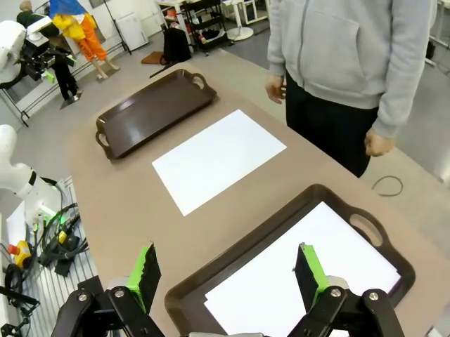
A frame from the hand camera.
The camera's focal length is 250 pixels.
How long do you think the paper at pixel (197, 170) is? Measure in centimetres. Tell me briefly. Around 29.2 cm, longest side.
the depth at the paper at pixel (197, 170)? Measure in centimetres. Tell me briefly. Depth: 62.3 cm.
What depth does the camera see the tray at pixel (172, 98) at? Measure in centimetres. Tell me briefly. 83.5 cm from the camera.
